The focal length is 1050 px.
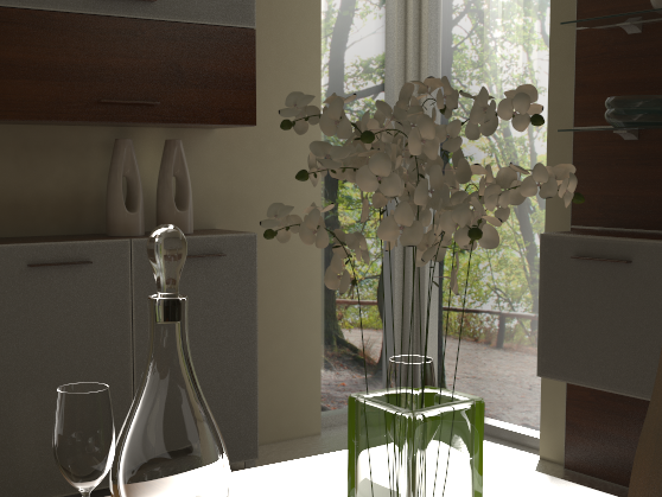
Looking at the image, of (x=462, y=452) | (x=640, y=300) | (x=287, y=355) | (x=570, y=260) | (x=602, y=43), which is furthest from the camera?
(x=287, y=355)

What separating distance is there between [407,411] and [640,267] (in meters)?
2.83

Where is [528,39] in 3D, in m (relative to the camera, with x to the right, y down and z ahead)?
(0.89, -0.94, 4.79)

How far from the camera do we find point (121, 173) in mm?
4142

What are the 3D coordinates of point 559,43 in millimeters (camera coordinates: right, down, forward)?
(962, -864, 4489)

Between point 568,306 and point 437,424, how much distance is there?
300 cm

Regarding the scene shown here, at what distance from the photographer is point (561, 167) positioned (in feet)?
3.80

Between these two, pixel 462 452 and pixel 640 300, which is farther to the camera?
pixel 640 300

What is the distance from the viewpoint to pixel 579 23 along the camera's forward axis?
160 inches

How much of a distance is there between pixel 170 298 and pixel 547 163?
347 centimetres

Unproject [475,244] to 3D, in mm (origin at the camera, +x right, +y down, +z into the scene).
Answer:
(159, -4, 1164)

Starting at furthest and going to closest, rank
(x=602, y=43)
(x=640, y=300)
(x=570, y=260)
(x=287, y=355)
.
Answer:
(x=287, y=355) → (x=602, y=43) → (x=570, y=260) → (x=640, y=300)

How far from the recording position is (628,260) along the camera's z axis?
12.4ft

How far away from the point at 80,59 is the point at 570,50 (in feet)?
6.59

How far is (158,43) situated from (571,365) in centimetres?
200

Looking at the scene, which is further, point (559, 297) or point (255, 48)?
point (255, 48)

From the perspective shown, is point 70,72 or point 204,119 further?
point 204,119

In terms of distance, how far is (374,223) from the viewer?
5.33 m

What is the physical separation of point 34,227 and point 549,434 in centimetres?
237

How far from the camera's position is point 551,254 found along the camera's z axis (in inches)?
160

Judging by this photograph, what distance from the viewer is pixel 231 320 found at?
14.2 ft

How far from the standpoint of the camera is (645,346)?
3726 mm

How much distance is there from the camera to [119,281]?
402 cm
